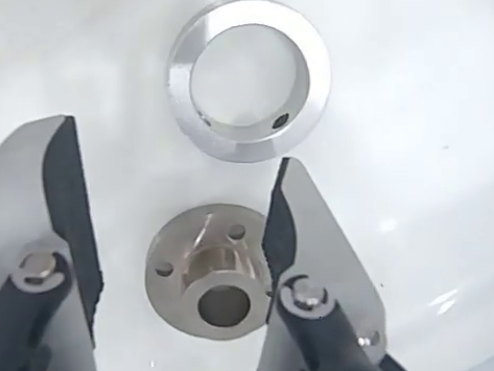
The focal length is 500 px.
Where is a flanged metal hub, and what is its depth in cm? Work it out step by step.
Pixel: (209, 286)
Edges: (200, 205), (212, 340)
Apparent span = sqrt((212 - 200)**2 + (340 - 205)**2) = 136 px
Physical span ~ 4.7 cm
Distance = focal length * physical span / apparent span = 500 * 4.7 / 136 = 17.3 cm
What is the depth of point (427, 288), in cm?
19.8
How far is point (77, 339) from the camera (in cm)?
8.6
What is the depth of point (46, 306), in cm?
8.1
